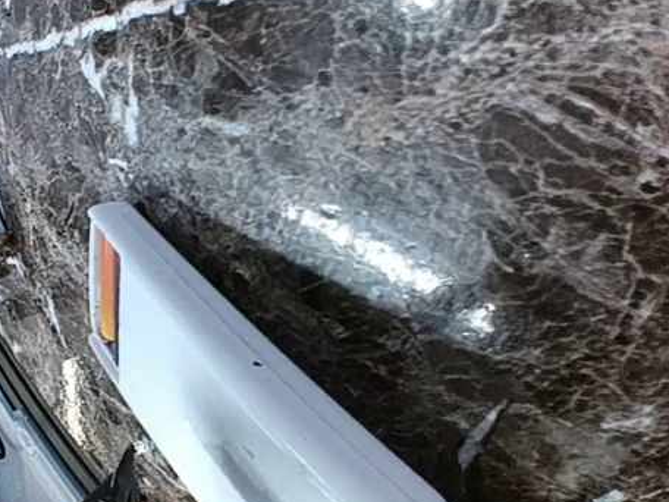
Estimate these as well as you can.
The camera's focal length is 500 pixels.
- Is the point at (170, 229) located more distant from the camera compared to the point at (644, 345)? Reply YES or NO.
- YES
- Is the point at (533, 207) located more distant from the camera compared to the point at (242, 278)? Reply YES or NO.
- NO
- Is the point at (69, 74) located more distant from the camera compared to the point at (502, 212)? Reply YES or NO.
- YES
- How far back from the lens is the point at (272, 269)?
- around 4.6 in
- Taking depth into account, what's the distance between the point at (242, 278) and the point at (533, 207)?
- around 2.9 in
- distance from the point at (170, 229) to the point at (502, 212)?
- around 3.7 in
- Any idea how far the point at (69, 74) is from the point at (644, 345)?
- around 7.3 in
